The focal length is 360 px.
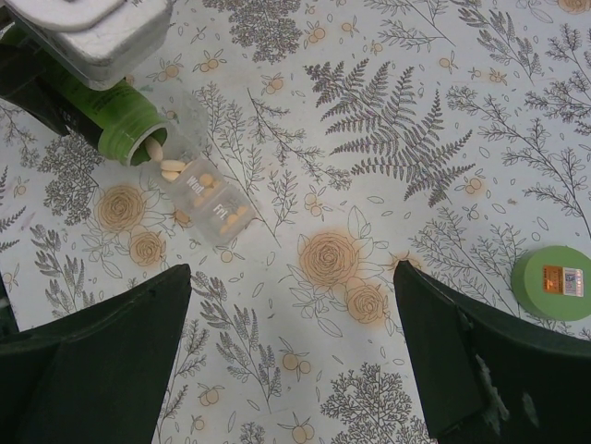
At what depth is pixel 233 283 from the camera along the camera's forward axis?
27.0 centimetres

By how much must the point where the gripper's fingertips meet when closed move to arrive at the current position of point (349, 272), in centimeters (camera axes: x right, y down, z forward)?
(4.0, 1.5, 11.5)

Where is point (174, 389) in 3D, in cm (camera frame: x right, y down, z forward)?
(-8.6, 11.6, 25.6)

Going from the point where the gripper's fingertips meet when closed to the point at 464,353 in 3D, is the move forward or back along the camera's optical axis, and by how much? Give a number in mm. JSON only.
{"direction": "back", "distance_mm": 61}

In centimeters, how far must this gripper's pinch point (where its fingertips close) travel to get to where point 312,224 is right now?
12.8

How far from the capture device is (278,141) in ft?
0.96

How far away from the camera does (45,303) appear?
0.28 metres

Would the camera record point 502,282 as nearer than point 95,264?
Yes

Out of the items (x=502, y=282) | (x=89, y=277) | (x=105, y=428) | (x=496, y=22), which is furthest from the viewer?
(x=496, y=22)

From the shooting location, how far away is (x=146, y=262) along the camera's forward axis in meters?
0.28

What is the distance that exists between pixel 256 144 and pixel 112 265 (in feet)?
0.48

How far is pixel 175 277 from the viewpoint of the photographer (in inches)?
5.14

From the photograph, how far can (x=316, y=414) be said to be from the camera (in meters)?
0.24

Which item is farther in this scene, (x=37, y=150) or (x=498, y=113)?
(x=37, y=150)

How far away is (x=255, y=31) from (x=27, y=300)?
289mm

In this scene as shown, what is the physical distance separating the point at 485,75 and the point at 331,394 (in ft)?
0.90

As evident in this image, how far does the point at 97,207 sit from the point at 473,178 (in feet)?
0.97

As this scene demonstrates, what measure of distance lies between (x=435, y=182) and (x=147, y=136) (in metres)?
0.21

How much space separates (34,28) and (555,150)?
1.061 ft

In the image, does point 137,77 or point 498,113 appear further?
point 137,77

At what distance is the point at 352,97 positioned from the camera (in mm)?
296

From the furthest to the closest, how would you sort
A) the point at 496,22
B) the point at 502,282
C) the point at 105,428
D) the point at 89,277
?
the point at 496,22
the point at 89,277
the point at 502,282
the point at 105,428

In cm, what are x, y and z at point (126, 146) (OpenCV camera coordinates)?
(-10.8, -5.1, 23.2)

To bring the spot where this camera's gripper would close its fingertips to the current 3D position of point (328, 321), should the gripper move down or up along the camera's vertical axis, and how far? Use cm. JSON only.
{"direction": "down", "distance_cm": 4.9}

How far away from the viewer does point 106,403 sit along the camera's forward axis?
0.274ft

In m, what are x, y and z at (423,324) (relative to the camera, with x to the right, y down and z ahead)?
(0.041, 0.032, 0.117)

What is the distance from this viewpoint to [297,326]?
0.850 ft
